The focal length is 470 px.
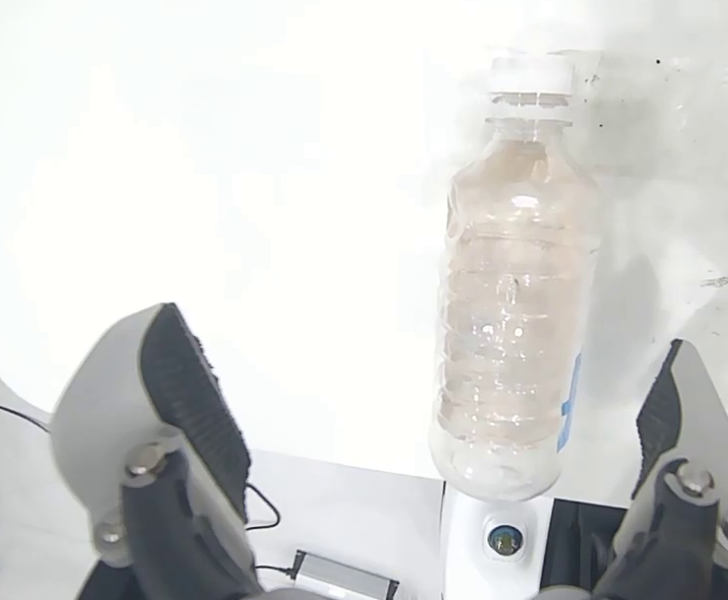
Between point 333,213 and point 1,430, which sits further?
point 1,430

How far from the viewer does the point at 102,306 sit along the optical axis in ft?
0.97

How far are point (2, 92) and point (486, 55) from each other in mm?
243

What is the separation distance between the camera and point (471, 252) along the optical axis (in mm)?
178

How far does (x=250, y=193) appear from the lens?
0.797 feet

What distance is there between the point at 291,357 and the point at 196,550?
0.667 ft

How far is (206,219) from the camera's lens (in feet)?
0.84

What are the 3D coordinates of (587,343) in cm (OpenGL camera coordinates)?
(11.4, -2.2, -22.8)

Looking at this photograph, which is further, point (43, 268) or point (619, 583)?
point (43, 268)

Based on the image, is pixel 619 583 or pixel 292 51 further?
pixel 292 51

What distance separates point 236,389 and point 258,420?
0.02 metres

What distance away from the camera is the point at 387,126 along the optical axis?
21.4cm

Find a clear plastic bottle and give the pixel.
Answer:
[516, 308]

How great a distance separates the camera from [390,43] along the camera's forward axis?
0.657 ft

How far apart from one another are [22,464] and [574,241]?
167.2cm

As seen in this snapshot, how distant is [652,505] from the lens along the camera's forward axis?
0.250 feet

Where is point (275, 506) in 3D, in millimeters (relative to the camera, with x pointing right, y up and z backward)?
(-222, -518, -1188)

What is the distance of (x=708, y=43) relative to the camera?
16.8 centimetres
